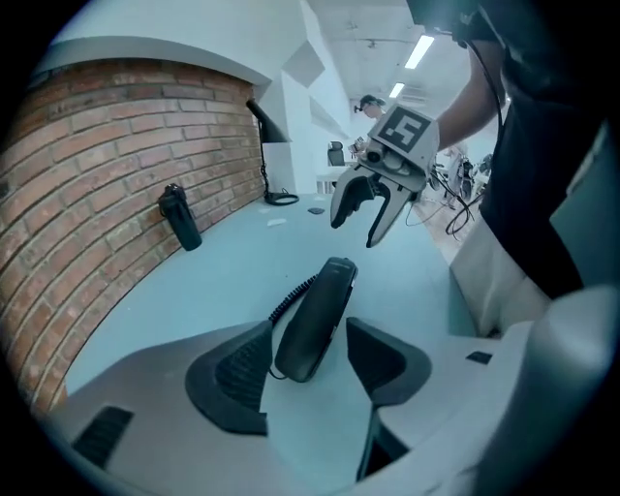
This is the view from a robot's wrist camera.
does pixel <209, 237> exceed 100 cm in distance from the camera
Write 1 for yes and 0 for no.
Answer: 0
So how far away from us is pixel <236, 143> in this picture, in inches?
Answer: 23.2 in
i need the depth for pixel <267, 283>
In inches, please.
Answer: 11.1 in
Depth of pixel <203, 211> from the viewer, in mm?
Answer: 508 mm
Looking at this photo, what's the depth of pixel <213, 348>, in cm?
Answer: 4.6 cm
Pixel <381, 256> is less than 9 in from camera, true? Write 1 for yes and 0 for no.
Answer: 0
